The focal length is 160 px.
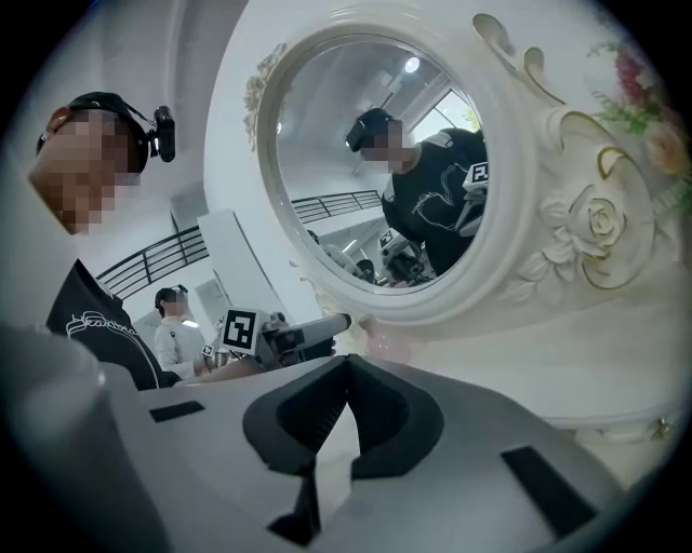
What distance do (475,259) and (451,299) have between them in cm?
6.2

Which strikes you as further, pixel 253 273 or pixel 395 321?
pixel 253 273

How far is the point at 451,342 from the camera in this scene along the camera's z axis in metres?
0.224

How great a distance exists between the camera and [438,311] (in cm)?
21.3

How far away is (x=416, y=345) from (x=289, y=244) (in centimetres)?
39.8

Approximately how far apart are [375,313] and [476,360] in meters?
0.189

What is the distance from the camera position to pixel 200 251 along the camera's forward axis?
103.76 inches

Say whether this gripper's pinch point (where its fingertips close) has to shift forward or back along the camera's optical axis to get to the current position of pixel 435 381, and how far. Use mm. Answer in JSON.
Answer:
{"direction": "back", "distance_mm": 47}

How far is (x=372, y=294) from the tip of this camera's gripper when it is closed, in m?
0.237

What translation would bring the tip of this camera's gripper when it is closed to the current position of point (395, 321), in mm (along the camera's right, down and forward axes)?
(96, 31, 178)

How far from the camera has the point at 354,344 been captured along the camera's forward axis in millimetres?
442

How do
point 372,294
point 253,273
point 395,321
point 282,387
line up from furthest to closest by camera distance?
point 253,273, point 372,294, point 395,321, point 282,387

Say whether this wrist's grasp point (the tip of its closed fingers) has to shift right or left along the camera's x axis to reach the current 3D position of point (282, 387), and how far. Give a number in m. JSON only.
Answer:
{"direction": "left", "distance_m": 0.020}

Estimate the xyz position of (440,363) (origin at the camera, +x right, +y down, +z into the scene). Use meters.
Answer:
(0.152, 0.143, 0.224)

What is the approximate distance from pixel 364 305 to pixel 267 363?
8.16 inches

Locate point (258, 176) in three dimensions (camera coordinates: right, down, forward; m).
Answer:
(-0.261, -0.295, 0.410)

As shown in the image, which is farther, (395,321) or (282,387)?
(395,321)

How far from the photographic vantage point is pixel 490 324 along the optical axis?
17.3 centimetres

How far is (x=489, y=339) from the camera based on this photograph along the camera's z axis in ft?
0.576

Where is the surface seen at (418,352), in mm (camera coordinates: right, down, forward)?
(131, 140, 264)

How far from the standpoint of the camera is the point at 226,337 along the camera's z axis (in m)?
0.198

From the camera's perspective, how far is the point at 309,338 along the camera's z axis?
0.708 feet

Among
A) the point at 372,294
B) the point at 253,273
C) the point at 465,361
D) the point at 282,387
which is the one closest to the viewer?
the point at 282,387

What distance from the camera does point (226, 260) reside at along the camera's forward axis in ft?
2.840

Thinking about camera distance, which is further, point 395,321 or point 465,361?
point 395,321

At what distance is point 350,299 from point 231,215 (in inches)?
43.97

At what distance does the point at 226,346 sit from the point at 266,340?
0.209 ft
